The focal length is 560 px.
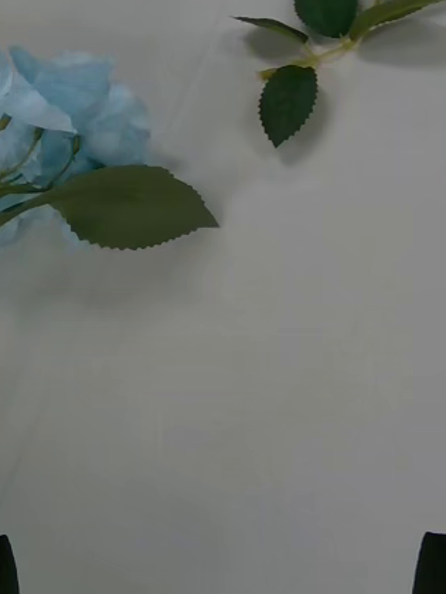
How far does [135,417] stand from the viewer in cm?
27.3

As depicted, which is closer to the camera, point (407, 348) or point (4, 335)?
point (407, 348)

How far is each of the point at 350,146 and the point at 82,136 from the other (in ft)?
0.418

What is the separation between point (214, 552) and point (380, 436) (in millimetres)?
87

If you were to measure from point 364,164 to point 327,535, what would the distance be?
165 millimetres

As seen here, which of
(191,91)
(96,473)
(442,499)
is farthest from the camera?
(191,91)

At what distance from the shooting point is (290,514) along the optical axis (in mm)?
236

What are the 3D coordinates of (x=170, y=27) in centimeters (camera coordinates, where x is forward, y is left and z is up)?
(33.1, 3.2, 16.4)

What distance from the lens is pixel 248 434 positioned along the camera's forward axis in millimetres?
251

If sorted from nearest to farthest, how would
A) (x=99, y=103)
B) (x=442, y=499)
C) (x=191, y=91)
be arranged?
(x=442, y=499) < (x=99, y=103) < (x=191, y=91)

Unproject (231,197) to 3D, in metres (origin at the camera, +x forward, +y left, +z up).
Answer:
(0.285, -0.004, 0.051)

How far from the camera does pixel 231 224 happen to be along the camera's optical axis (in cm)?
28.1

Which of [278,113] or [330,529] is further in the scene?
[278,113]

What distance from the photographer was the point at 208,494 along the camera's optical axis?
251 millimetres

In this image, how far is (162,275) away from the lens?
0.288 meters

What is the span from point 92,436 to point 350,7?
25.3 centimetres

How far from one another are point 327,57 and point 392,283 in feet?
0.413

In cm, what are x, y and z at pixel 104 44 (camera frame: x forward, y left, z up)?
(34.8, 7.6, 16.3)

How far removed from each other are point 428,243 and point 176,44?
0.191 metres

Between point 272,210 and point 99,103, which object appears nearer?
point 99,103

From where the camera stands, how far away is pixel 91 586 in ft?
0.852

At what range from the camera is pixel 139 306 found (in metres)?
0.289

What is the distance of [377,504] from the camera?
22.6 centimetres
